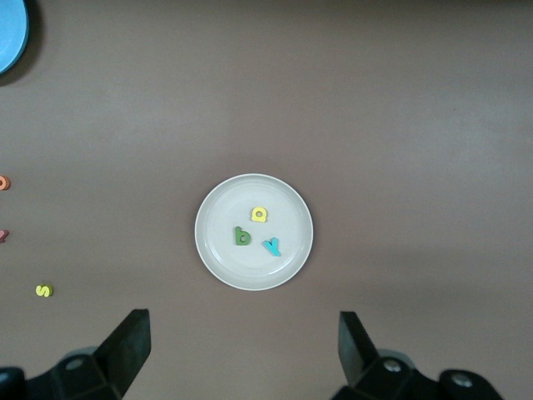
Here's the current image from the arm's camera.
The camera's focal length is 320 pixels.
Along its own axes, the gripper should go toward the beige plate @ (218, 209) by 7.1 cm left and 0.0 cm up.
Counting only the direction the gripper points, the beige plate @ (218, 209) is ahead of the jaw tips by 39.4 cm.
